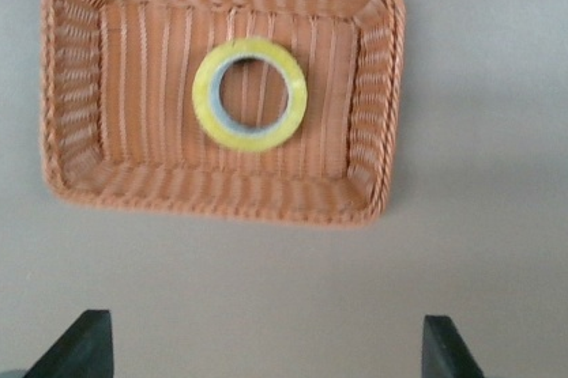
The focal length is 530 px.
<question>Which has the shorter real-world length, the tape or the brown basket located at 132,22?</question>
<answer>The tape</answer>
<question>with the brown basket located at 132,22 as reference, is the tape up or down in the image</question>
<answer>Down</answer>
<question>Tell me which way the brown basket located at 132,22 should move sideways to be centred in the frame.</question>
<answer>Right</answer>
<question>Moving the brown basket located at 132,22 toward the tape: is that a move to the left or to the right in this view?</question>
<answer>Right</answer>
